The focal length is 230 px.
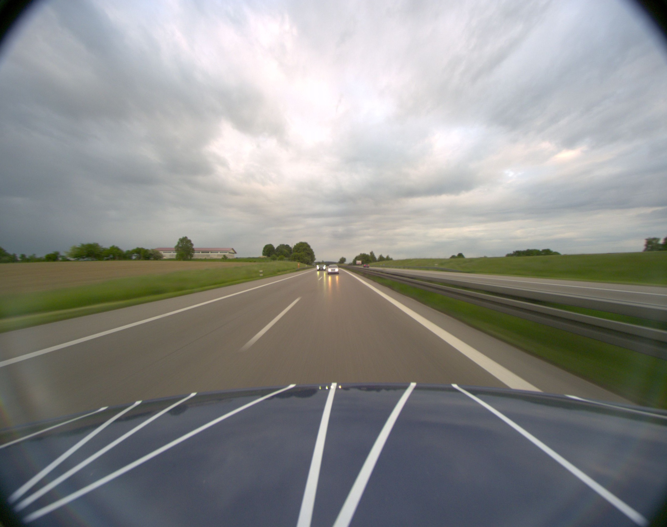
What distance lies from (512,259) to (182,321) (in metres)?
43.4

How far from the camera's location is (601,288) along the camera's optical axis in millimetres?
14355

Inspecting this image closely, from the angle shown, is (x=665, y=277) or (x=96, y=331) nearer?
(x=96, y=331)

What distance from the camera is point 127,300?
39.9 ft

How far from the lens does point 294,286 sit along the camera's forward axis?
18.0m

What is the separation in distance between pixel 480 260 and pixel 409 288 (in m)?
39.2

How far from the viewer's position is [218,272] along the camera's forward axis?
29134 millimetres

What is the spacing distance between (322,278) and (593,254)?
3070 cm

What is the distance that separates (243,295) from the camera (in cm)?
1316

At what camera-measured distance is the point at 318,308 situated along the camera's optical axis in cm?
878

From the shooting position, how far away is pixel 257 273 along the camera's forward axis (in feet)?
117

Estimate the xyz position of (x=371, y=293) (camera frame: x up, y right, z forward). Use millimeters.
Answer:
(-1436, 1960, 12318)

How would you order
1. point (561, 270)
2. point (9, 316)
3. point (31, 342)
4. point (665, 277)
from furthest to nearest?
1. point (561, 270)
2. point (665, 277)
3. point (9, 316)
4. point (31, 342)

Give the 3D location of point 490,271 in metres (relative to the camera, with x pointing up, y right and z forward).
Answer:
(-0.73, 21.05, 31.76)

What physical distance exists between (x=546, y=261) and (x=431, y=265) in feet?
80.6

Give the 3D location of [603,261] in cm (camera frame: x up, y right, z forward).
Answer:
(47, 2663, 2322)

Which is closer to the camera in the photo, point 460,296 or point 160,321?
point 160,321

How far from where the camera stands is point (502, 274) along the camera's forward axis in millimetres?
26762

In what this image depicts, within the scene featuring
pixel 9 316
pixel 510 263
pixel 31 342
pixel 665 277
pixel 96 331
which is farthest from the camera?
pixel 510 263

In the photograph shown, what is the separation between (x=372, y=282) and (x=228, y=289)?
10.9m

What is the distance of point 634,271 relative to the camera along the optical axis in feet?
62.0

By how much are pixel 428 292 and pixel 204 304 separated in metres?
9.50

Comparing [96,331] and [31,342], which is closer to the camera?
[31,342]
